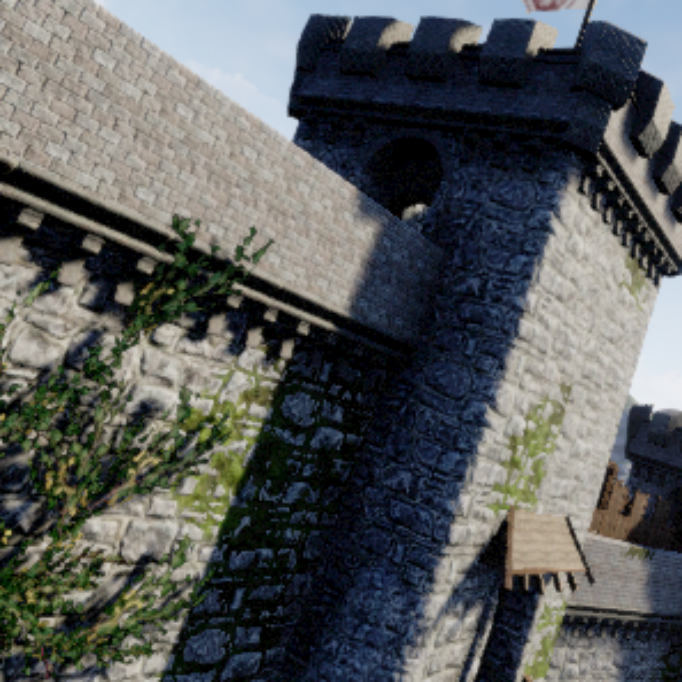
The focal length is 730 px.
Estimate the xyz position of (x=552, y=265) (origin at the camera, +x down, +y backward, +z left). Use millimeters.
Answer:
(-1913, -17805, -5337)

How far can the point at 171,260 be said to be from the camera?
12885 millimetres

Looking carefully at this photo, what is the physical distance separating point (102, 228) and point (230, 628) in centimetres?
944

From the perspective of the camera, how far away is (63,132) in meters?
10.9

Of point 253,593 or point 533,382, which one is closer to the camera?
point 253,593

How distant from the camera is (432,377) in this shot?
18.2m

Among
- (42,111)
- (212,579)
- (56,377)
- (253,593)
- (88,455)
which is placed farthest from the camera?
(253,593)

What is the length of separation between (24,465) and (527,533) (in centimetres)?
1243

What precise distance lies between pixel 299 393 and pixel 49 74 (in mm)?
8426

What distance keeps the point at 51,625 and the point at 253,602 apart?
4709mm

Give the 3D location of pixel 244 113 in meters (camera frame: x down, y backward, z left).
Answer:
(-4.03, -12.98, 1.63)

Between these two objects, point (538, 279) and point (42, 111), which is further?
point (538, 279)

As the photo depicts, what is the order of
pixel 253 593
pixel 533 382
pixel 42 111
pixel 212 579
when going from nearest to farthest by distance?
pixel 42 111 → pixel 212 579 → pixel 253 593 → pixel 533 382

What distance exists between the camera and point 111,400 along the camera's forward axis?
13414 mm

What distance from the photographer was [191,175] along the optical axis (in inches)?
496

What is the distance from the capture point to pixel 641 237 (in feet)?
70.8

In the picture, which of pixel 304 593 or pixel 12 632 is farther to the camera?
pixel 304 593

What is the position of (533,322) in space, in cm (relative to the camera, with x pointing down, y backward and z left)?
(-47, -1779, -482)

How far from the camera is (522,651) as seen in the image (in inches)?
859

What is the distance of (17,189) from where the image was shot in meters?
10.9

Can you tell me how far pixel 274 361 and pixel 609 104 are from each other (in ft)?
33.2

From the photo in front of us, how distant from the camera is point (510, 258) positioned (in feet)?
58.1

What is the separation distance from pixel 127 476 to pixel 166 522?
1861mm
